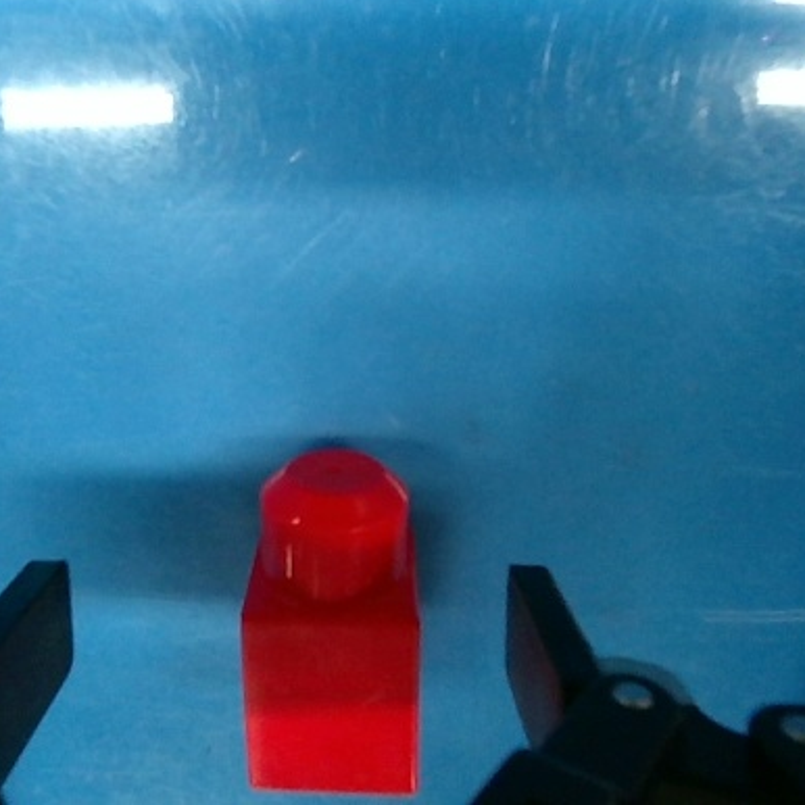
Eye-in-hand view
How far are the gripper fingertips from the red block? 3.0 cm
